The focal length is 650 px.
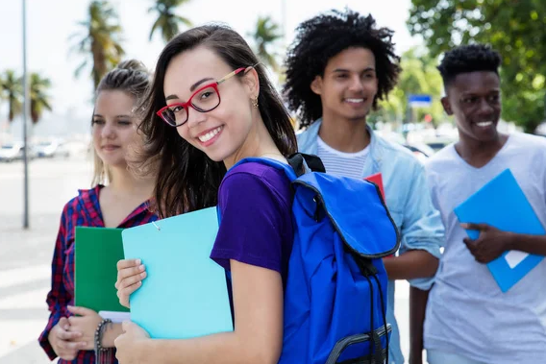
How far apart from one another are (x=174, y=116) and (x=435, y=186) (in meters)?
1.66

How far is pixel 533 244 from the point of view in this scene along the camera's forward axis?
2.74 m

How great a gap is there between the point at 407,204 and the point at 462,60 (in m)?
0.89

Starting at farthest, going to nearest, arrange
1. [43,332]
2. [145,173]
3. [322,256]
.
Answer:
[43,332] > [145,173] > [322,256]

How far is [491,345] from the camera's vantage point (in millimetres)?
2706

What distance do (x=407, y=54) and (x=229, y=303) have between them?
63.4 meters

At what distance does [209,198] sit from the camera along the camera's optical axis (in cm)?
193

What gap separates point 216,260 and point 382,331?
415 millimetres

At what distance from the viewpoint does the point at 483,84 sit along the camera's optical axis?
9.96 ft

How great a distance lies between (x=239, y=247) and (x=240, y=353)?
23 cm

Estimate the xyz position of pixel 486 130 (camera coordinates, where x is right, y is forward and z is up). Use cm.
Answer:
(96, 292, 23)

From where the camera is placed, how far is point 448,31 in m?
15.3

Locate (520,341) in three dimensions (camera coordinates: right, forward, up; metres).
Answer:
(1.02, 2.68, -0.66)

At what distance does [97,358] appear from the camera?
7.80ft

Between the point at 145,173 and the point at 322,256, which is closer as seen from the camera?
the point at 322,256

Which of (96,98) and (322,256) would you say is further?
(96,98)

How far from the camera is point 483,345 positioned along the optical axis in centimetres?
272

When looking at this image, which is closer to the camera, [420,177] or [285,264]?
[285,264]

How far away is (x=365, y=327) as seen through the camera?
1453 millimetres

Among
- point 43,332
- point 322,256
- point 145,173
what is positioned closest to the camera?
point 322,256

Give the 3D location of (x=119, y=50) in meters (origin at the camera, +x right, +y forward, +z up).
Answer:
(-10.51, 44.69, 9.03)

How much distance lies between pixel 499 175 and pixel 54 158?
184ft

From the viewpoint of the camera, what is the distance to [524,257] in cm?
277
